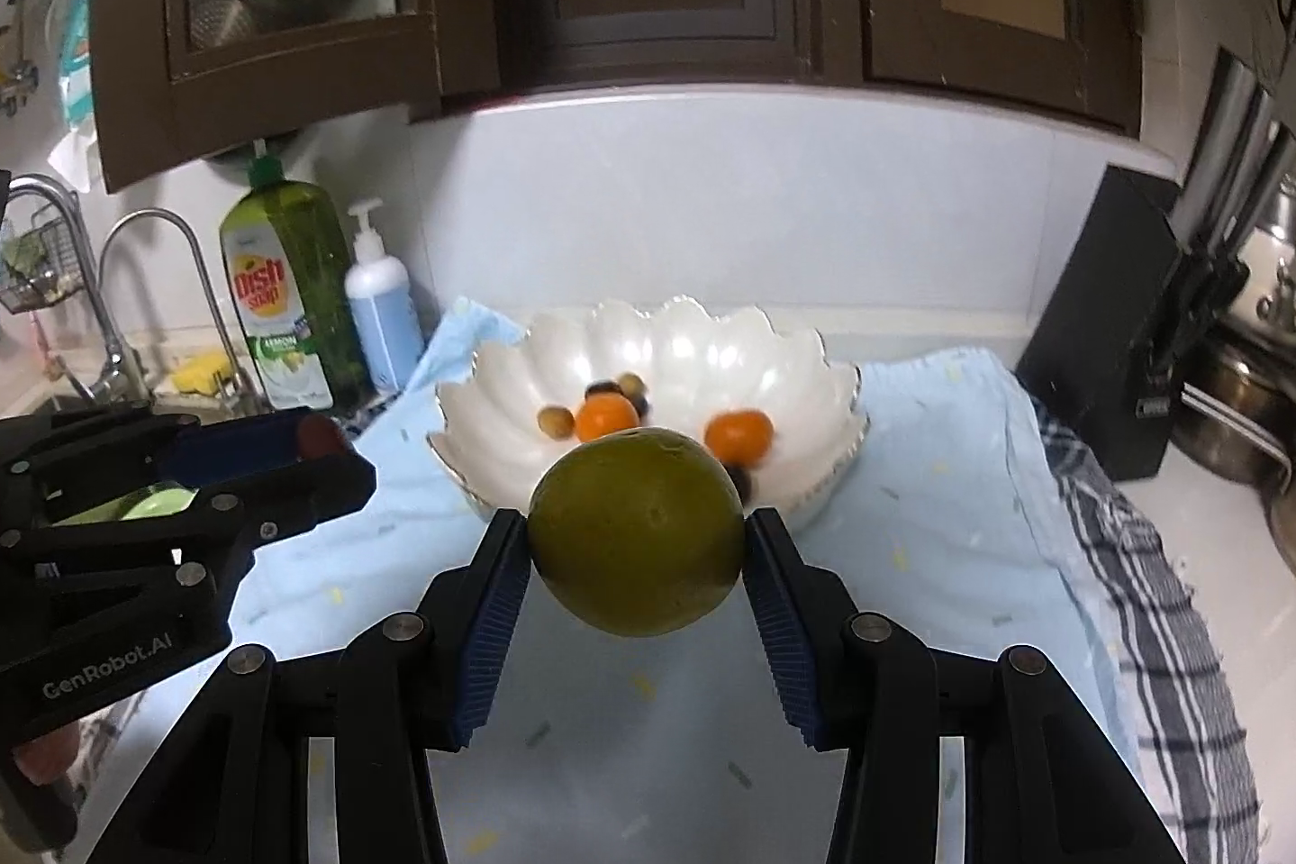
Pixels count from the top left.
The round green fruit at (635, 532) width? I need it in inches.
1.8
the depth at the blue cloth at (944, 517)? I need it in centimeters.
31.8
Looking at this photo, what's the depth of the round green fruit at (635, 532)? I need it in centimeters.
10.2
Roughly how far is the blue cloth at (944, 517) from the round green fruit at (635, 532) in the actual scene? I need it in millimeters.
304
